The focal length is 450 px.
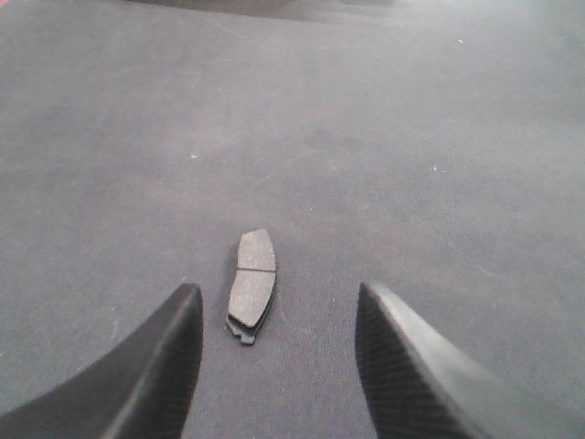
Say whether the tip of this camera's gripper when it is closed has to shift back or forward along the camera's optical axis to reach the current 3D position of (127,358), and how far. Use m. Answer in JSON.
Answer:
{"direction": "back", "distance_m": 0.040}

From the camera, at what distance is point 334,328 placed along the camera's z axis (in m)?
0.356

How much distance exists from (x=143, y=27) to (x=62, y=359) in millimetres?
580

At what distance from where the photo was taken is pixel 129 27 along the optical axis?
2.415 ft

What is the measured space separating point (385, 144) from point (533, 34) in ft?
1.829

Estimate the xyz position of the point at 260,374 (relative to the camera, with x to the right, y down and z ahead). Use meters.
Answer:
(-0.015, 0.126, 0.324)

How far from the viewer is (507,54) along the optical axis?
0.800 meters

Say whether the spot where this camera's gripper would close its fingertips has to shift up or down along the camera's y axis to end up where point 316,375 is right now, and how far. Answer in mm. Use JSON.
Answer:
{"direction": "down", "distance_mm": 97}

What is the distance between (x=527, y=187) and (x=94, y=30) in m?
0.657

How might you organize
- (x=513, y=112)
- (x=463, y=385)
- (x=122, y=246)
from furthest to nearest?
(x=513, y=112), (x=122, y=246), (x=463, y=385)

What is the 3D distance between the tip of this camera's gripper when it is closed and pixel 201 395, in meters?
0.223

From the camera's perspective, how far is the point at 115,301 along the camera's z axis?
0.357 m

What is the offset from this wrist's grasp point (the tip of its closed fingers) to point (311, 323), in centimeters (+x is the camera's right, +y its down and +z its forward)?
(2.4, 6.8, 23.8)

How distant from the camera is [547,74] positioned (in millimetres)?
754

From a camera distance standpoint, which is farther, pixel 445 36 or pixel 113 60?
pixel 445 36

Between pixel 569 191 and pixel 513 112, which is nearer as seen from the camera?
pixel 569 191

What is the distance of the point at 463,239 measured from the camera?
442mm

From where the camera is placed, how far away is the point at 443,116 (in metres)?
0.616

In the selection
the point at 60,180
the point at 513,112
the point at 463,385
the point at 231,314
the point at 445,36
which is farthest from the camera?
the point at 445,36

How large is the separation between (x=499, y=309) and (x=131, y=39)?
24.65 inches

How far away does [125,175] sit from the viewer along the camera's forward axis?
0.468m

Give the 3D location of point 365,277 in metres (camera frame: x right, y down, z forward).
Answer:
(0.074, 0.069, 0.396)

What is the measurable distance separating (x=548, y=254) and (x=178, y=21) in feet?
2.143

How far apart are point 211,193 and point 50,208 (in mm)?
149

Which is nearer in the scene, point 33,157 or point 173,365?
point 173,365

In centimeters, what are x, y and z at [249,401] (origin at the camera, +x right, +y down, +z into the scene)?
(-2.2, 13.8, 30.9)

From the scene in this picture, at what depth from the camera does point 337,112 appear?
1.970 ft
